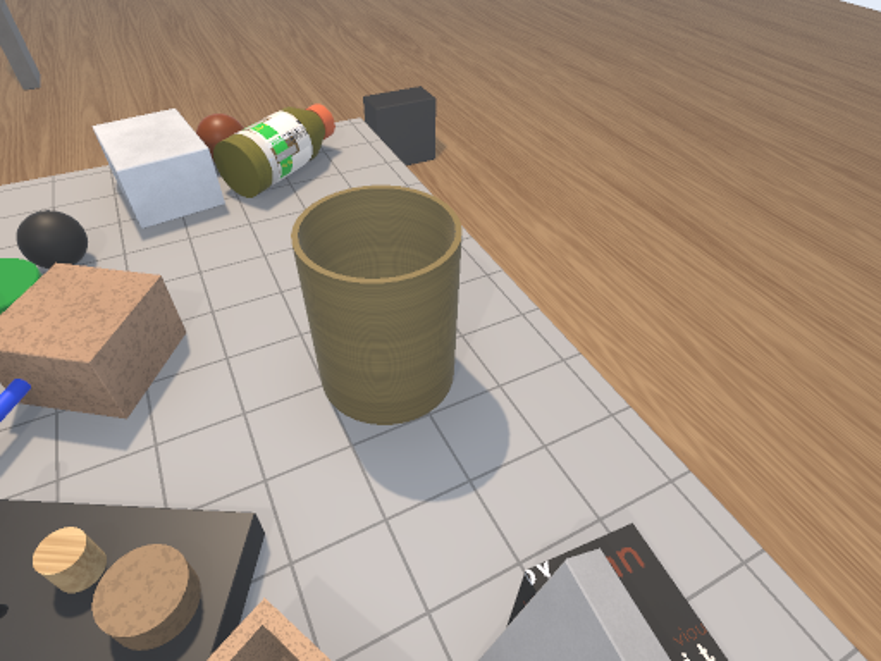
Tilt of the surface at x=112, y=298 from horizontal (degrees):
0
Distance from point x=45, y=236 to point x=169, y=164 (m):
0.096
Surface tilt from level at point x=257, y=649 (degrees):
90
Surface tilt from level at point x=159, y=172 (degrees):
90
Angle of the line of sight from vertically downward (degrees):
45
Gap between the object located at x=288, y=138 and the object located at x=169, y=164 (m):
0.006
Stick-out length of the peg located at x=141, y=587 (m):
0.016
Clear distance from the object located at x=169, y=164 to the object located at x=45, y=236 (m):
0.036
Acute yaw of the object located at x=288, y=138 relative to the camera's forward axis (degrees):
28
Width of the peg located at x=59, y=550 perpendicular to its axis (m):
0.018
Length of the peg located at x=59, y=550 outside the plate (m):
0.018
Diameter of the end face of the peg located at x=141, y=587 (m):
0.032
